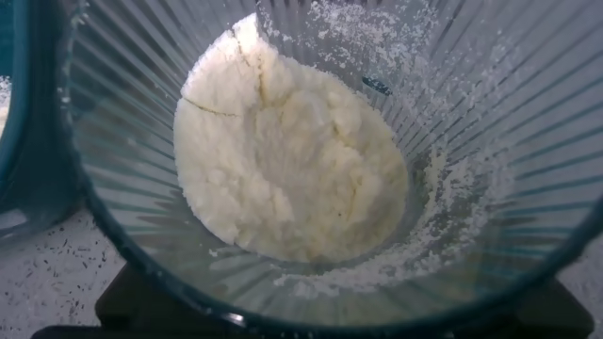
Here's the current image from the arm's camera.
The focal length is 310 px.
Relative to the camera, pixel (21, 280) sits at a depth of 16.6 centimeters.
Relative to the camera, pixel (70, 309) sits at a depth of 16.2 centimeters.
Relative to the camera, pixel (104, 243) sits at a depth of 17.2 centimeters.
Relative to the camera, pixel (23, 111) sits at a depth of 10.2 centimeters.
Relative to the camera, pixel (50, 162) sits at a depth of 12.4 centimeters.
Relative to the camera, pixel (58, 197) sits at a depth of 14.5 centimeters.
